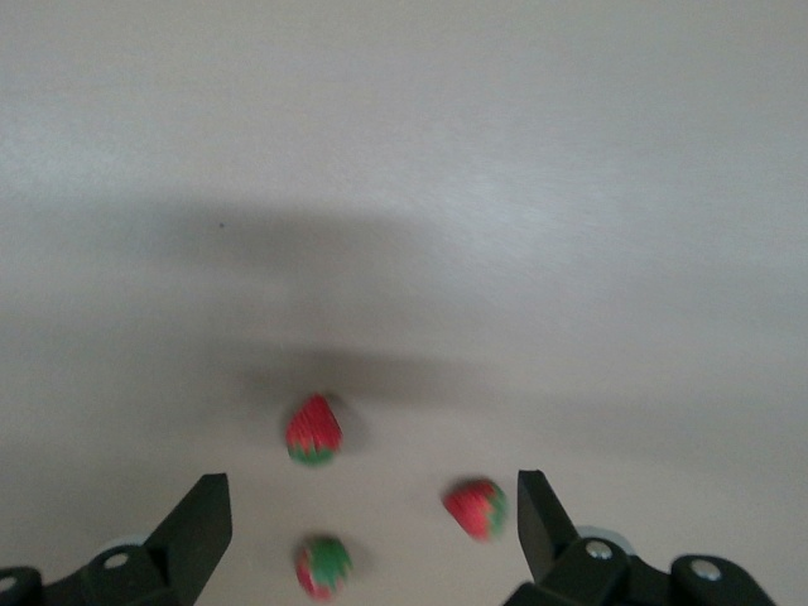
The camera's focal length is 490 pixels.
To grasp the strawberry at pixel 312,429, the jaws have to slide left.
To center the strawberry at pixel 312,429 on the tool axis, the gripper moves 4.1 cm to the left and 2.1 cm down.
